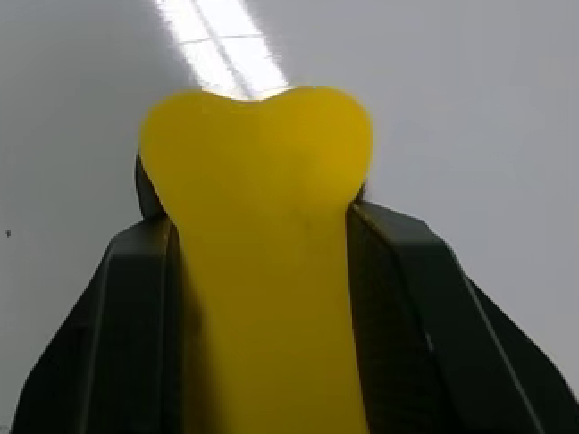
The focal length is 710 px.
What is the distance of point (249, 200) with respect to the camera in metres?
0.096

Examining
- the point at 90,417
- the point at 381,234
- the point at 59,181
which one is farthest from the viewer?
the point at 59,181

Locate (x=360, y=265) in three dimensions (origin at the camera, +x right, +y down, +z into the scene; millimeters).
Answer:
(9, 6, 91)

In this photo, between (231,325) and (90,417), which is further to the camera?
(231,325)

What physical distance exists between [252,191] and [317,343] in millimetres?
22

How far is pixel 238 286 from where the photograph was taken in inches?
3.62

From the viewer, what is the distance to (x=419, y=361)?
71mm

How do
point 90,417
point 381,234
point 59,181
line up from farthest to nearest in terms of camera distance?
1. point 59,181
2. point 381,234
3. point 90,417

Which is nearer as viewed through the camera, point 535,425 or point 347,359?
point 535,425

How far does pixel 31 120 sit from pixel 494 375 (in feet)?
0.313

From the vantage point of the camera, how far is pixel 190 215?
0.094 meters

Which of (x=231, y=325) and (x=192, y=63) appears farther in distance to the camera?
(x=192, y=63)

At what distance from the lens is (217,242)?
93 mm

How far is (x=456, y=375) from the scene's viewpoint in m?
0.068

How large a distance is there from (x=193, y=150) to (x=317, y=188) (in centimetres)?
1.8

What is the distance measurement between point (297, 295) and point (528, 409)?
0.034 metres

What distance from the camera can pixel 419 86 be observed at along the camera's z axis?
0.435 ft

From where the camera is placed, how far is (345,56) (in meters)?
0.133

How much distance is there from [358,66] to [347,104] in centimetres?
3.3

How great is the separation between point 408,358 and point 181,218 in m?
0.036

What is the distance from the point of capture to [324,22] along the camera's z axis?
134 millimetres

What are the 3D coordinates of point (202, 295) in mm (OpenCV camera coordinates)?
(-11, 10, 91)

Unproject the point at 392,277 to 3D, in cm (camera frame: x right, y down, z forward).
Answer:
(1.1, 0.6, 7.9)
